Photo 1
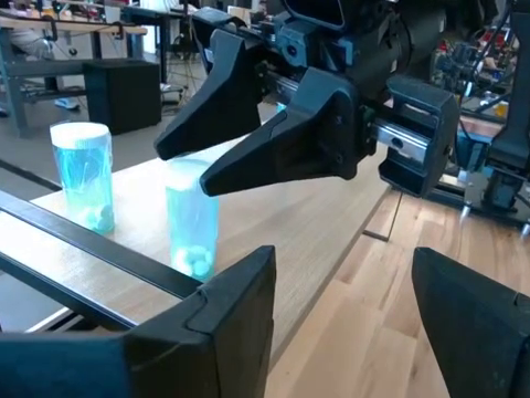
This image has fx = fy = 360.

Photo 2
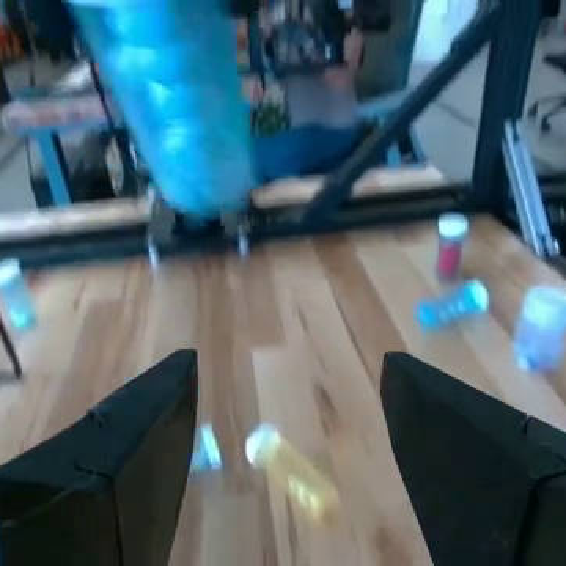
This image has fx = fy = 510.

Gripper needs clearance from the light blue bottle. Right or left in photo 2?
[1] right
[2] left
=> 2
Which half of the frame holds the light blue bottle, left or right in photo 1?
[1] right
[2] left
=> 2
